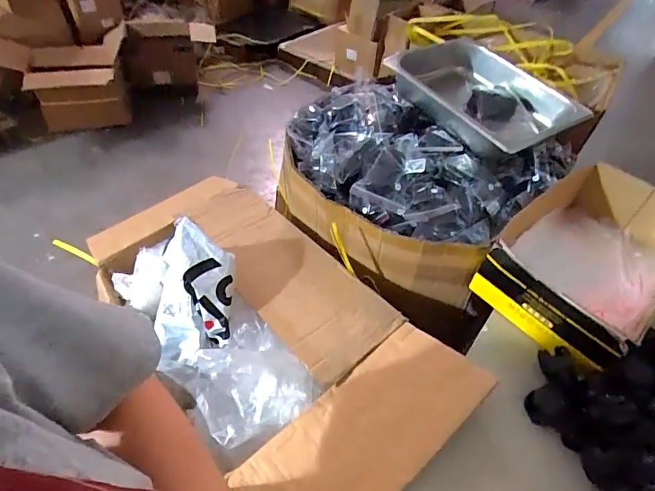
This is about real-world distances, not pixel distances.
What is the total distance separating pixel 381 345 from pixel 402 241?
0.170 metres

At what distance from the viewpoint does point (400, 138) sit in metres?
0.803

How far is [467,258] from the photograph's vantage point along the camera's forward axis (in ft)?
2.181

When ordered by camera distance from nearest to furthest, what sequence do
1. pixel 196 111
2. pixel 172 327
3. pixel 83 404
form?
1. pixel 83 404
2. pixel 172 327
3. pixel 196 111

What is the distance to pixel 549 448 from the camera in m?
0.507

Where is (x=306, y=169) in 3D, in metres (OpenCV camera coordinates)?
(-0.039, -0.141, 0.784)

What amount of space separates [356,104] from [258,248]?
0.341 m

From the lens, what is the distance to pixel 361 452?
49.8 cm

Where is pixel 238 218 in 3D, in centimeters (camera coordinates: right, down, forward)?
(-17.7, -5.3, 84.1)

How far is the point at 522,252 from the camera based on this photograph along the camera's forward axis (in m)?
0.700

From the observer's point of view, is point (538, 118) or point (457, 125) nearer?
point (457, 125)

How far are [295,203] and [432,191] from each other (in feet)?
0.918

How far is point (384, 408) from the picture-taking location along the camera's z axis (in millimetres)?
540

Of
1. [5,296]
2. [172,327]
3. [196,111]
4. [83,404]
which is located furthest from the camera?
[196,111]

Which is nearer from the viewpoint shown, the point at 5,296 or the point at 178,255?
the point at 5,296

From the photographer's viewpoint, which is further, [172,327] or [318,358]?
[172,327]

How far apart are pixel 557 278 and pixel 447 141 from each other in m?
0.300

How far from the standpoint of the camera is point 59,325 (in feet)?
0.880

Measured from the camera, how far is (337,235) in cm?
70.0

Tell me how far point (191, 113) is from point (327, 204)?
6.955 feet

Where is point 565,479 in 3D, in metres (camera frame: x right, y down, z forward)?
(0.273, 0.270, 0.488)

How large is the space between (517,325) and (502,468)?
0.217 metres

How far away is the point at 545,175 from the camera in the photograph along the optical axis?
76.9cm
